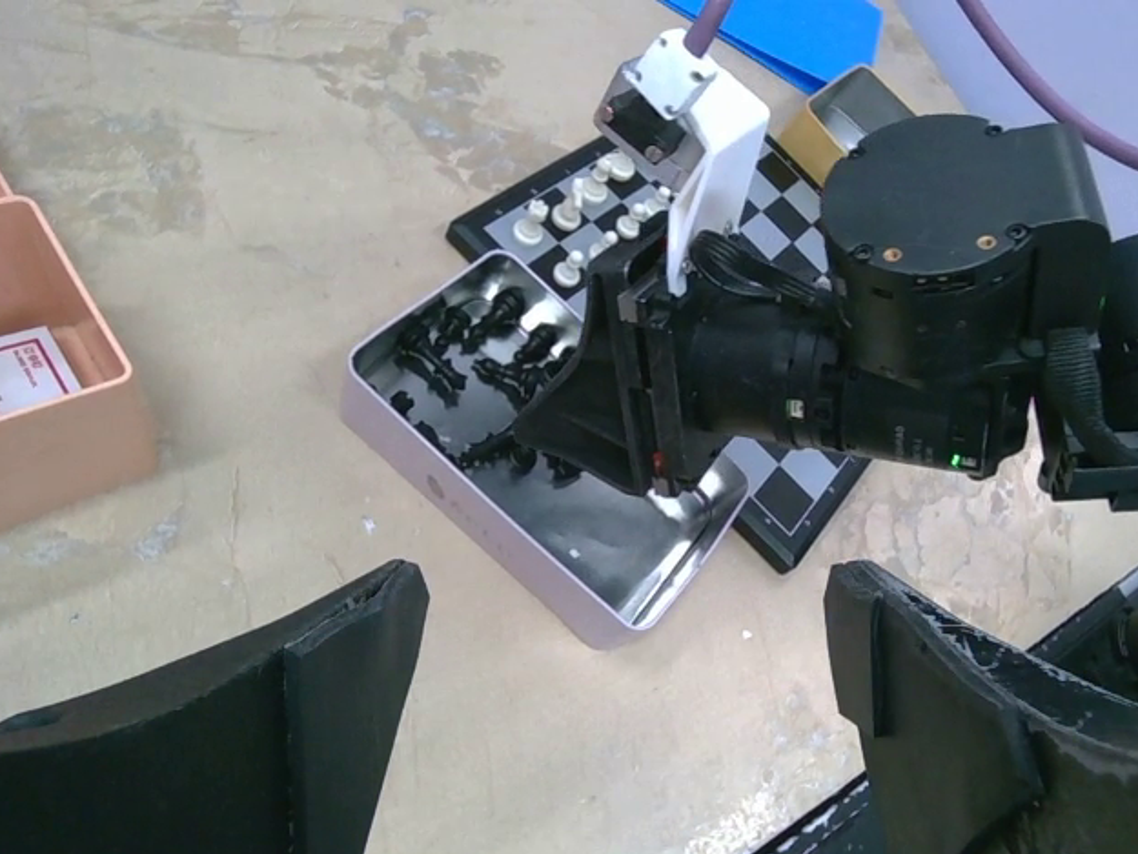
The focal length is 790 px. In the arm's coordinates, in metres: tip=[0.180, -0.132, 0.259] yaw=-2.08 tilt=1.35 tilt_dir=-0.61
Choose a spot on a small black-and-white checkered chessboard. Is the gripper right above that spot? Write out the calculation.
Small black-and-white checkered chessboard: pixel (802, 477)
Spot straight below the gripper: (421, 742)
Gap right in the image ~ 0.202 m
Gap up in the image ~ 0.165 m
Image right, in the arm's axes = (cos(yaw), sin(yaw)) = (cos(-2.08), sin(-2.08)) = (-0.487, -0.873)
Image up, in the arm's axes = (-sin(yaw), cos(yaw)) = (0.873, -0.487)
Move = gap right * image right + gap up * image up = 0.202 * (-0.487, -0.873) + 0.165 * (0.873, -0.487) = (0.046, -0.257) m
New position = tip + move = (0.180, -0.132) + (0.046, -0.257) = (0.226, -0.389) m
Length of the move = sqrt(0.046**2 + (-0.257)**2) = 0.261 m
Lined up (within 0.02 m)? 0.261 >= 0.02, so no
